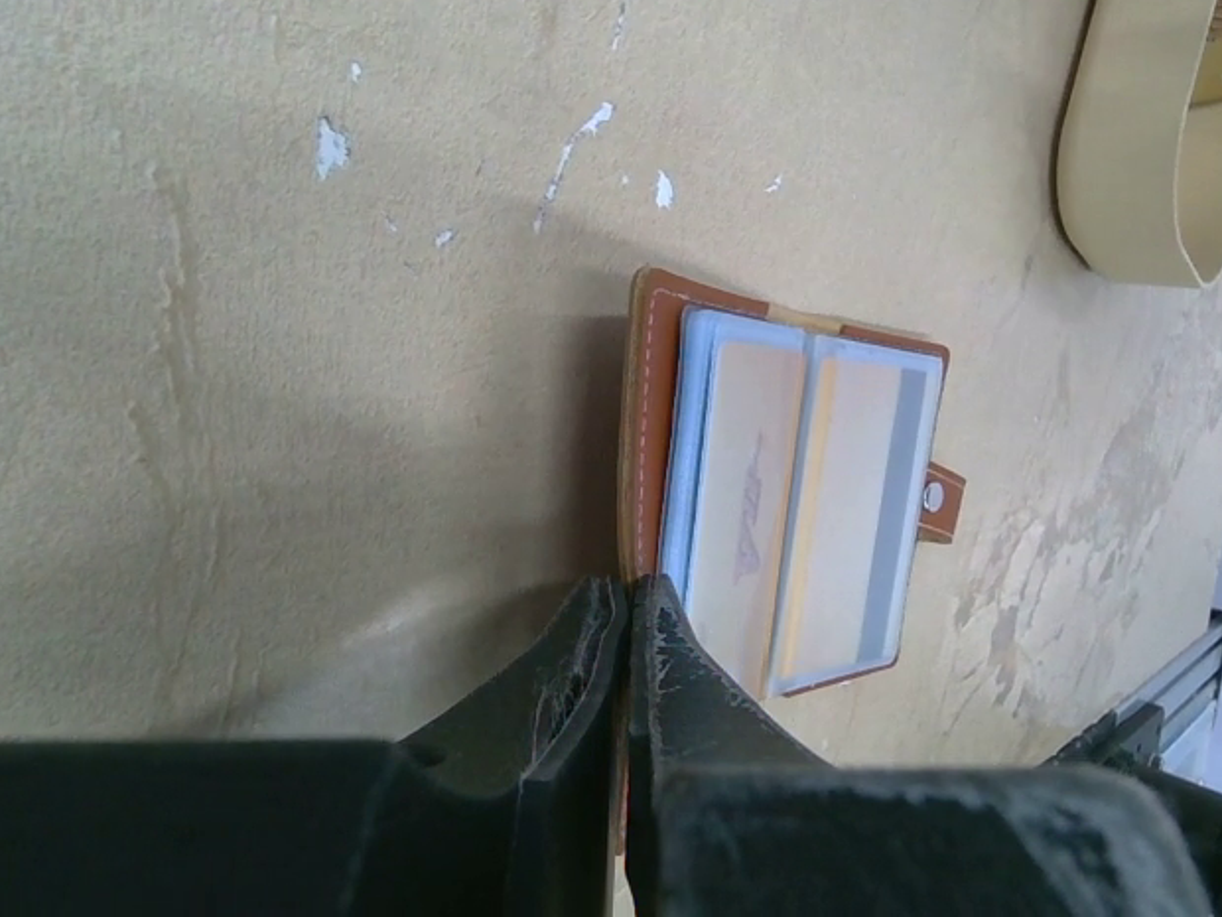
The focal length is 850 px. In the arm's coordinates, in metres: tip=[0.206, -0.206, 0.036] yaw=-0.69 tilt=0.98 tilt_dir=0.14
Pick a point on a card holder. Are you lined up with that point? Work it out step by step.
Card holder: pixel (671, 294)
Going straight down, the gripper lands at: (530, 558)
Gap right in the image: about 0.013 m
Gap up in the image: about 0.052 m
Image right, in the arm's axes = (cos(yaw), sin(yaw)) = (cos(-0.69), sin(-0.69)) = (0.771, -0.637)
Image up, in the arm's axes = (-sin(yaw), cos(yaw)) = (0.637, 0.771)
Move = gap right * image right + gap up * image up = 0.013 * (0.771, -0.637) + 0.052 * (0.637, 0.771) = (0.043, 0.032) m
New position = tip + move = (0.206, -0.206) + (0.043, 0.032) = (0.249, -0.174) m
Distance to move = sqrt(0.043^2 + 0.032^2) = 0.054 m
Lined up (within 0.02 m)? 0.054 >= 0.02, so no
